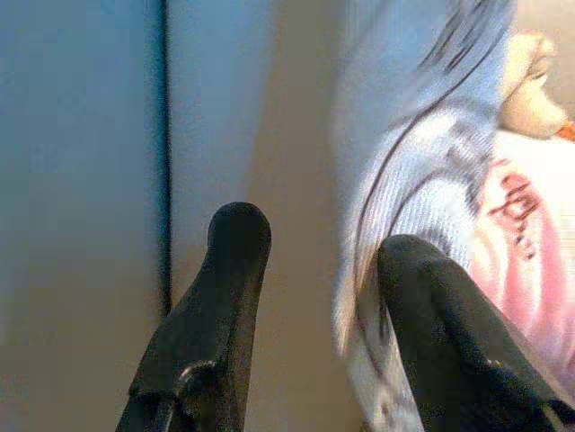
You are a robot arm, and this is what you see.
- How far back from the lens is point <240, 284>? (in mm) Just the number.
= 75
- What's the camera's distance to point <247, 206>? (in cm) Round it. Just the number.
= 10
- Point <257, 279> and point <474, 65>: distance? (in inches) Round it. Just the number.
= 4
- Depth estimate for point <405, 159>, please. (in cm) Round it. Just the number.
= 10
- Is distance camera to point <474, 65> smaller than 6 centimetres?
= No.
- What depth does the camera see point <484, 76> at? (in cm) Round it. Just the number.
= 11
